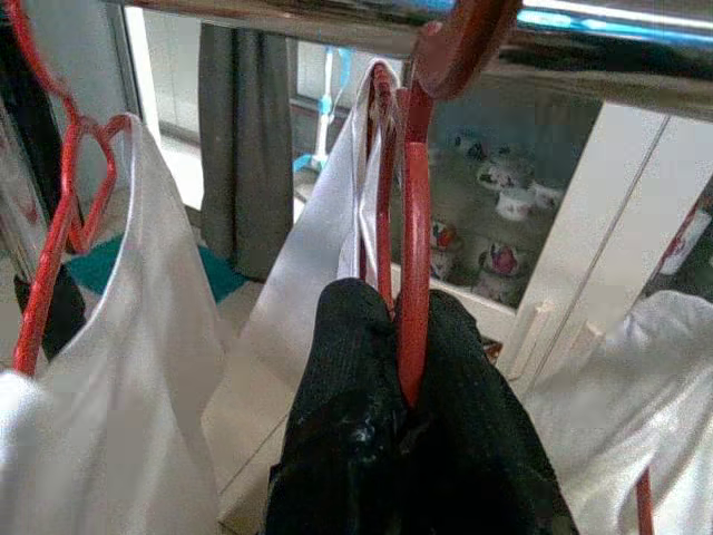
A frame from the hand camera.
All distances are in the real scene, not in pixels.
Distance between the point at (283, 142) and the point at (566, 300) please Answer: approximately 702 mm
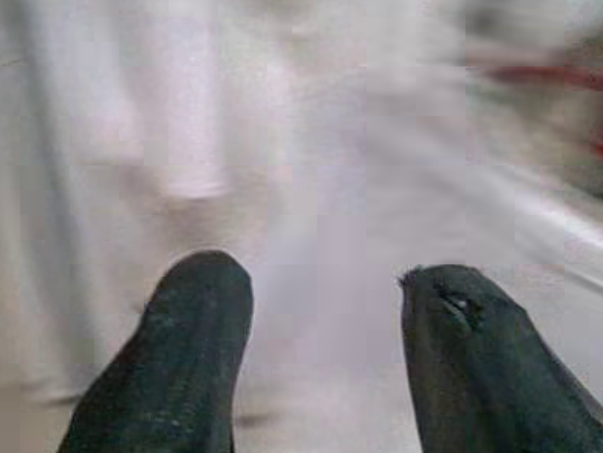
Distance between the point at (19, 203) and the point at (565, 385) please Answer: approximately 812 mm
